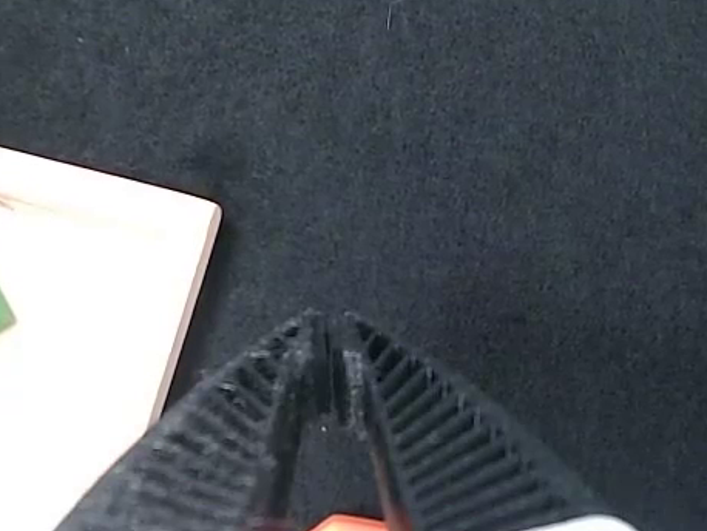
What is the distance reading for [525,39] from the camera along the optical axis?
0.178 metres

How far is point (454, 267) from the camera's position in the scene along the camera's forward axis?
0.554 feet

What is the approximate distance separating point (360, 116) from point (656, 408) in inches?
3.95

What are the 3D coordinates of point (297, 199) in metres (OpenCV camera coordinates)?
(-0.014, -0.016, 0.169)

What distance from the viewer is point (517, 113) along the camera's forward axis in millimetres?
175

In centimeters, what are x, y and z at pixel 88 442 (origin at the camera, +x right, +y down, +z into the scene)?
(-5.8, 3.9, 15.9)

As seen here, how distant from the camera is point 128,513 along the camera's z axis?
8.7 cm

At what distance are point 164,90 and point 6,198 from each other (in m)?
0.044

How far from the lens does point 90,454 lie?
6.25 inches

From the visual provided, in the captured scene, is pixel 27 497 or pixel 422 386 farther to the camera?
pixel 27 497

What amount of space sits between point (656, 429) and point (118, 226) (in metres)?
0.135

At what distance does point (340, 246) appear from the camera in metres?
0.168

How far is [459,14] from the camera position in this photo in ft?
0.584

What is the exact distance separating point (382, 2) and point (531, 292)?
8.3cm

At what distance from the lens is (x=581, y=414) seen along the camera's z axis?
16.5 cm

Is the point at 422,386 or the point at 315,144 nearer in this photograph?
the point at 422,386

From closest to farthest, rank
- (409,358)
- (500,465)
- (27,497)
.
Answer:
1. (500,465)
2. (409,358)
3. (27,497)
